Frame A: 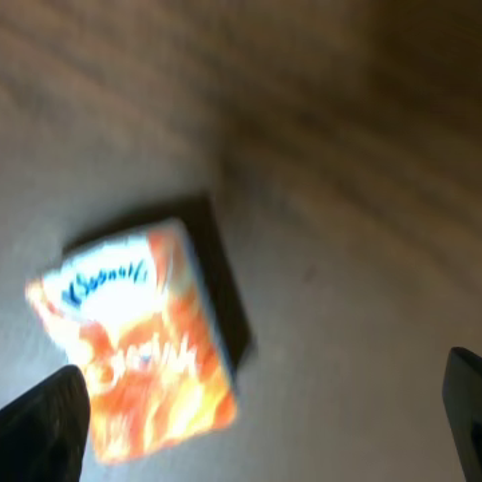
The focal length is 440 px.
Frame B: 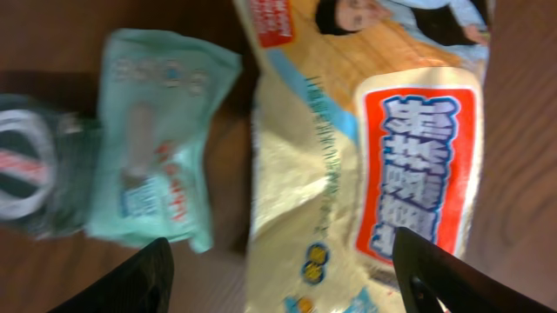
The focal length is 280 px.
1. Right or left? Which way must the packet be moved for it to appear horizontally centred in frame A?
right
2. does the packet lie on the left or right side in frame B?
right
